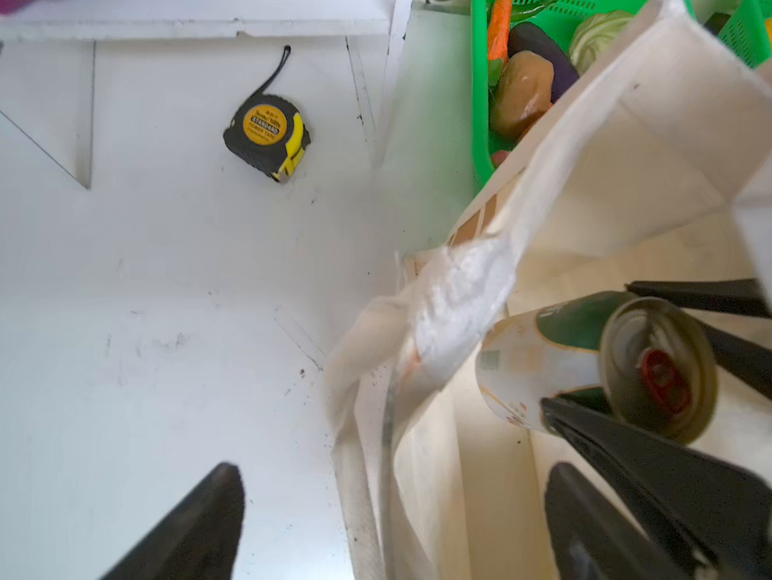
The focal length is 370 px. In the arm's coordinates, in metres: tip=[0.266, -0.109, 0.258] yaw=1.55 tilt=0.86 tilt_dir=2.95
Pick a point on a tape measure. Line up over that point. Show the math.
Tape measure: at (270, 135)
Going straight down, the gripper lands at: (393, 488)
Gap right in the image ≈ -0.079 m
Gap up in the image ≈ 0.261 m
Image right, in the arm's axes = (cos(yaw), sin(yaw)) = (cos(1.55), sin(1.55)) = (0.021, 1.000)
Image up, in the arm's axes = (-sin(yaw), cos(yaw)) = (-1.000, 0.021)
Move = gap right * image right + gap up * image up = -0.079 * (0.021, 1.000) + 0.261 * (-1.000, 0.021) = (-0.263, -0.074) m
Target = tip + move = (0.266, -0.109) + (-0.263, -0.074) = (0.003, -0.183) m
Distance to move = sqrt((-0.263)^2 + (-0.074)^2) = 0.273 m
Lined up to begin with (within 0.02 m)? 0.273 >= 0.02, so no
